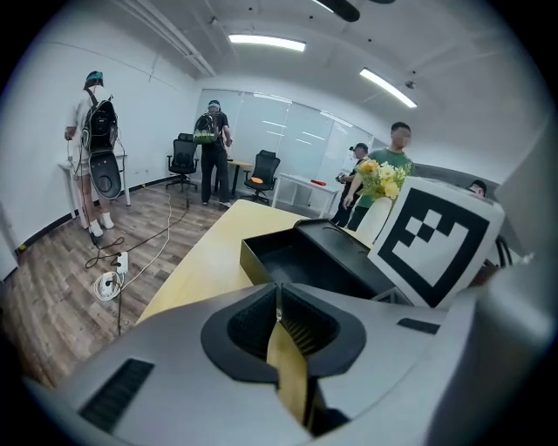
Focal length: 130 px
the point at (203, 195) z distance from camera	1889 millimeters
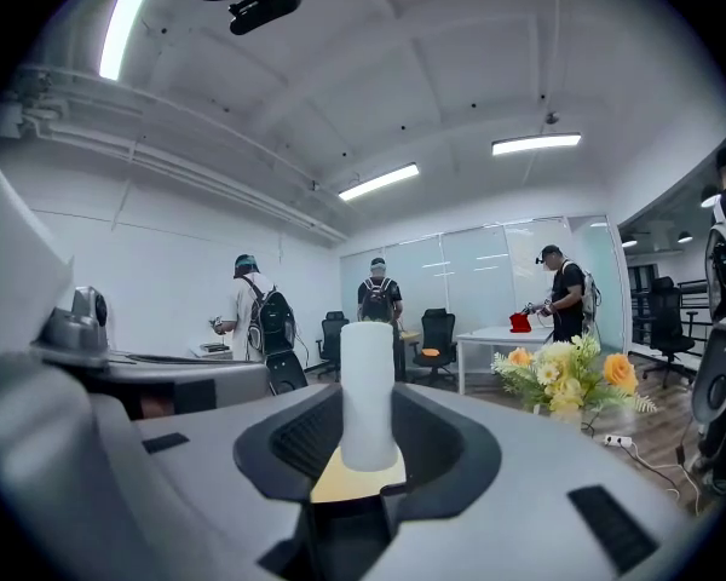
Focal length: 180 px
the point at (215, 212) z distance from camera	2051 millimeters
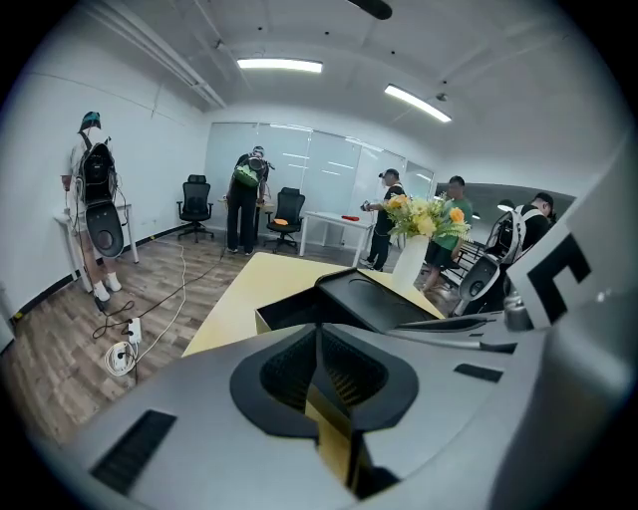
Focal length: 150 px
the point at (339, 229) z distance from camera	3079 millimeters
